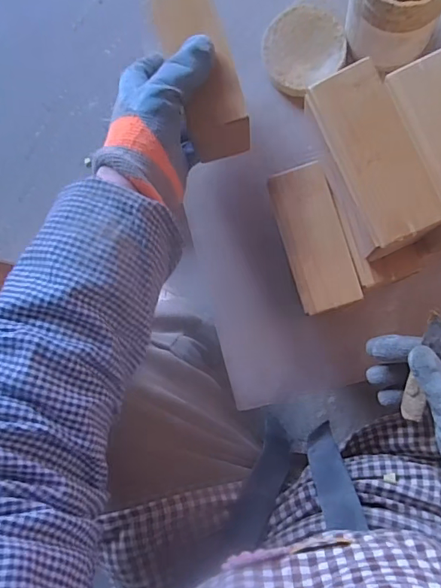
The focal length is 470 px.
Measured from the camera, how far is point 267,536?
0.39 m

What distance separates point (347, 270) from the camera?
390 millimetres

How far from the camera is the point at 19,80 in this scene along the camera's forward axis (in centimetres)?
96.7

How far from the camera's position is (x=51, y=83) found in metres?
0.96

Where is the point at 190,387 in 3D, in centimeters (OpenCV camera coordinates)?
(-2.7, 9.0, 44.5)

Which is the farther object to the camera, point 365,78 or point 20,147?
point 20,147

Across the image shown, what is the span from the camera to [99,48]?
3.123 ft

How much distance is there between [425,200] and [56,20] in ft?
3.06

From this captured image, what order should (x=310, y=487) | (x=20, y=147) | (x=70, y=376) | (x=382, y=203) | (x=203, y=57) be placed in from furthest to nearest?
(x=20, y=147) > (x=310, y=487) > (x=203, y=57) > (x=382, y=203) > (x=70, y=376)

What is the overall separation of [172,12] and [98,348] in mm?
270

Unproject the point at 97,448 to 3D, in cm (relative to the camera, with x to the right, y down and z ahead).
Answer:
(-7.6, 9.7, 29.5)

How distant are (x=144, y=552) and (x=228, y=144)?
0.34 meters

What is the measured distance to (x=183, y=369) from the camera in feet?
1.48

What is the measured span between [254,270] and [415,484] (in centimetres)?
24.9

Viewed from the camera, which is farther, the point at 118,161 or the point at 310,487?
the point at 310,487

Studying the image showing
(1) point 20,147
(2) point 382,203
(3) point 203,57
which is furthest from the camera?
(1) point 20,147

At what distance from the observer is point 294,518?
1.272ft

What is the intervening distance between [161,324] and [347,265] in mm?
328

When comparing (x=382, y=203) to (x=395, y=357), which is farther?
(x=395, y=357)

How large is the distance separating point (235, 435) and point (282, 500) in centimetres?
7.4

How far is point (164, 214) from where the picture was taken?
0.33 meters

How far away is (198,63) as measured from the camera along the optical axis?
1.170ft

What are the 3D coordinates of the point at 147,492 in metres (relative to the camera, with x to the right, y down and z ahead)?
(-0.059, 0.164, 0.385)
